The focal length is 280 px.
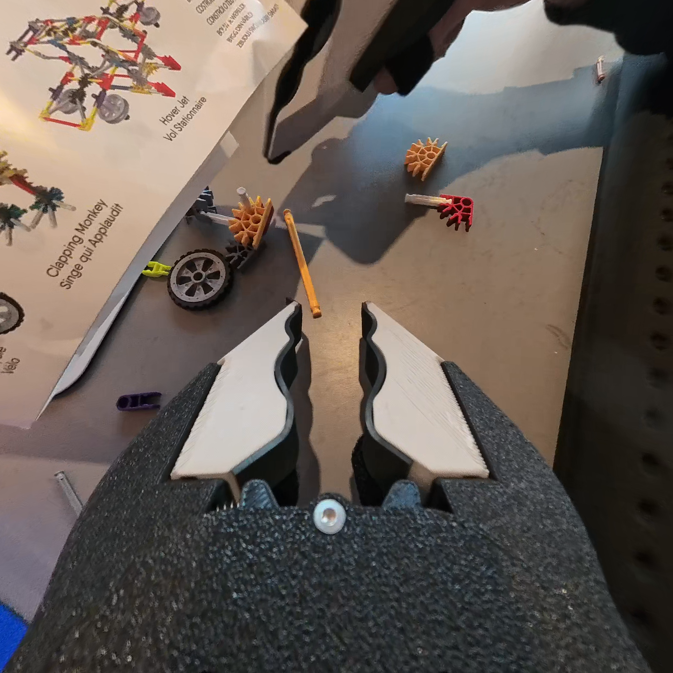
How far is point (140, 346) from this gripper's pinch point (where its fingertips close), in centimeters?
13.7

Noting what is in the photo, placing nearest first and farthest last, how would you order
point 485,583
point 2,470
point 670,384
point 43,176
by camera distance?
point 485,583, point 43,176, point 670,384, point 2,470

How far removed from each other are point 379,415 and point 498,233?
189mm

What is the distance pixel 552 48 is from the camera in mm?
254

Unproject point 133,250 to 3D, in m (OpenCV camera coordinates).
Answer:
(-0.059, -0.025, 0.082)

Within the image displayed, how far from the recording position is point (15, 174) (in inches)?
2.76

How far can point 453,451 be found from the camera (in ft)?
0.219

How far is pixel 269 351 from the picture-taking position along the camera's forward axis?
10.0 centimetres

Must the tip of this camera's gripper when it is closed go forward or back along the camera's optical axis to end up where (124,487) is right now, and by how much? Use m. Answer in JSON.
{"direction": "back", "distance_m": 0.092}

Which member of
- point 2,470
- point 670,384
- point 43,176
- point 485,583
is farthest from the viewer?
point 2,470

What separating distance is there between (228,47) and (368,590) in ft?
0.509

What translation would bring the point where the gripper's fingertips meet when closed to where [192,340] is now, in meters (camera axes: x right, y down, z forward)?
(-0.096, 0.018, 0.036)

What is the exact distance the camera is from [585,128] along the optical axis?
0.226 m

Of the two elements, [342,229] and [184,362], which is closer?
[184,362]

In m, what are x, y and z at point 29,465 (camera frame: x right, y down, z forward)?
(-0.183, 0.077, 0.169)

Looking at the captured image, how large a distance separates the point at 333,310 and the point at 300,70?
12.6cm

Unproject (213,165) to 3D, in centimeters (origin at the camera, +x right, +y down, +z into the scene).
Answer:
(-6.7, -9.3, 15.4)

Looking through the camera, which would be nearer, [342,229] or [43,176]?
[43,176]

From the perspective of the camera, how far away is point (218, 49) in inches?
3.80

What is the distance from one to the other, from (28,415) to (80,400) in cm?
11.2

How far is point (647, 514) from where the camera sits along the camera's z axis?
0.129m

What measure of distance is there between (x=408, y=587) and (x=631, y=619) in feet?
0.515

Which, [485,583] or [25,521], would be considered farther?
[25,521]

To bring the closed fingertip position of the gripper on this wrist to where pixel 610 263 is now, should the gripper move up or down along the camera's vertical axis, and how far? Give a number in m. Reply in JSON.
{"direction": "up", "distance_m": 0.030}

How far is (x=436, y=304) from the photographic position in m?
0.188

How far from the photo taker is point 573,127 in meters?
0.227
